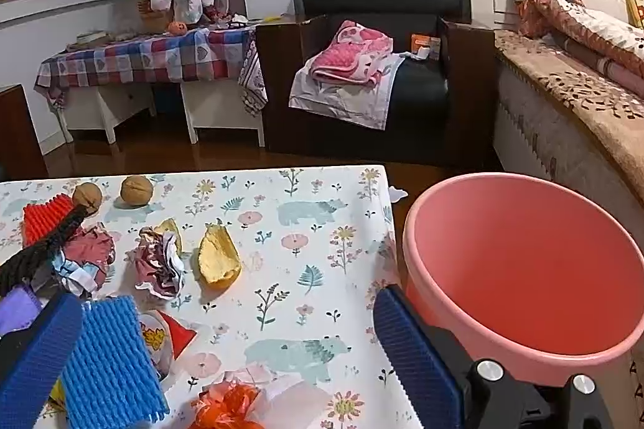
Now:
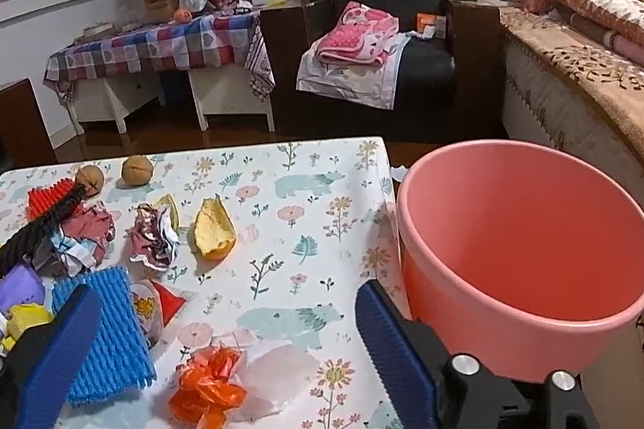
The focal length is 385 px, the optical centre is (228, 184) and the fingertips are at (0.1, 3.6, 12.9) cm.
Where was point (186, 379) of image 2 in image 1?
[203, 416]
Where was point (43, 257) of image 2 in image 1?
[42, 279]
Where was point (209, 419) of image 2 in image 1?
out of view
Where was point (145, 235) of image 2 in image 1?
[150, 263]
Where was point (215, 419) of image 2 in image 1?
out of view
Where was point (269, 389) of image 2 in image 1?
[283, 424]
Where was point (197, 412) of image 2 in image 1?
out of view
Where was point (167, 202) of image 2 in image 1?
[170, 228]
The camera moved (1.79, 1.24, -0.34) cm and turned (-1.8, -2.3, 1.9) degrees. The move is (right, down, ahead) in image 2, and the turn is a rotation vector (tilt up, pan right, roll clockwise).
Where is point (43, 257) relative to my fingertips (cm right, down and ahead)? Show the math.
In image 1: (42, 279)
Lens distortion: significant, but it mostly cancels in the depth
Corrected for the turn = (42, 279) rotated by (1.8, 2.3, -1.9) degrees = (65, 270)
Disparity in x = 65 - 43 = 22 px
Pixels from centre = 65 - 228 = -163 px
Depth = (focal length · move right - pixels from centre · move ahead) / disparity = (385 · 1.79 - (-163) · (-0.34)) / 22 = (689.15 - 55.42) / 22 = 633.73 / 22 = 28.8 cm
Right of the camera ≈ -15.2 cm
Down from the camera ≈ 6.1 cm
Offset = (right, down, depth) - fingertips = (-15.2, 6.1, 28.8) - (0.1, 3.6, 12.9) = (-15.3, 2.5, 15.9) cm
Would the fingertips close on that exact spot? no
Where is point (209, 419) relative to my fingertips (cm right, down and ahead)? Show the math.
In image 1: out of view, so can't triangulate
Depth ≈ 14.9 cm
Right of the camera ≈ -0.8 cm
Down from the camera ≈ 10.6 cm
Offset = (right, down, depth) - fingertips = (-0.8, 10.6, 14.9) - (0.1, 3.6, 12.9) = (-0.9, 7.0, 2.0) cm
Would the fingertips close on that exact spot? no
